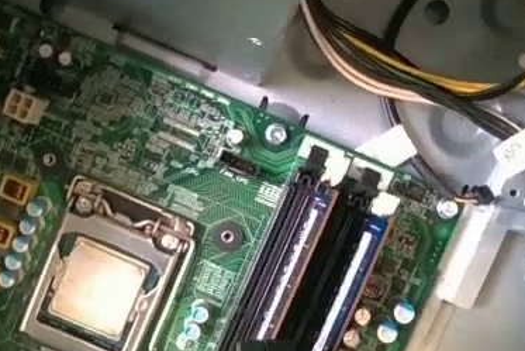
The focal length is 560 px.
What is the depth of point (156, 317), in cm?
21.5
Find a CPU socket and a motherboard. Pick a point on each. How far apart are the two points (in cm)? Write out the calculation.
CPU socket: pixel (121, 254), depth: about 21.3 cm
Motherboard: pixel (71, 223), depth: about 21.2 cm
Offset in the image plane: about 2.3 cm
Depth offset = 21.3 - 21.2 = 0.1 cm
Total distance = sqrt(offset in the image plane^2 + depth offset^2) = sqrt(2.3^2 + 0.1^2) = 2.3 cm
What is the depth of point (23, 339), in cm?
22.0
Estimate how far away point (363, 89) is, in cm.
22.3
